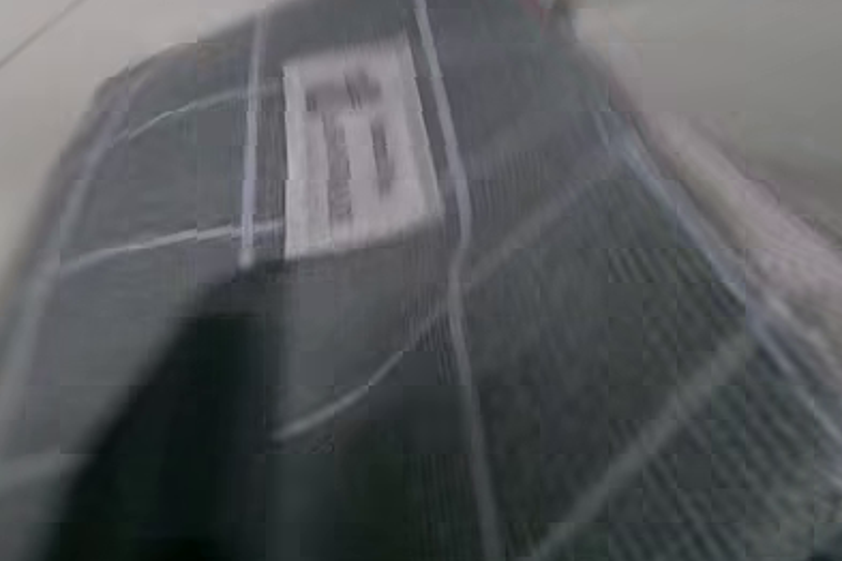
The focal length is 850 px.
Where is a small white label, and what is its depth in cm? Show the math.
Location: (361, 165)
Endpoints: (288, 160), (425, 132)
Apparent size = sqrt((425 - 288)^2 + (160 - 132)^2) = 140 px
Real size ≈ 2.1 cm
Distance from the camera = focal length * real size / apparent size = 850 * 2.1 / 140 = 12.8 cm
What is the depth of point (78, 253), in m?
0.130
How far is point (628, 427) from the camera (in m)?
0.069
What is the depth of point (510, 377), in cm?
8.0
